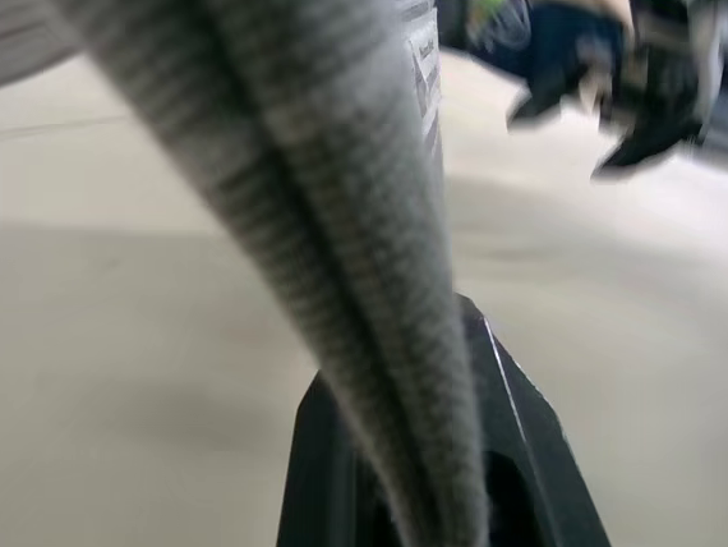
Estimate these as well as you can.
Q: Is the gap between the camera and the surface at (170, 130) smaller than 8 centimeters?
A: yes
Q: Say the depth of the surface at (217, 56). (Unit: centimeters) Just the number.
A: 4.5
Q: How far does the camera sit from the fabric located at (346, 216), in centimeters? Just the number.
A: 5.4
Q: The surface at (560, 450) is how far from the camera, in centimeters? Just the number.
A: 6.2
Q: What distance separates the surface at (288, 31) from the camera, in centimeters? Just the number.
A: 4.4
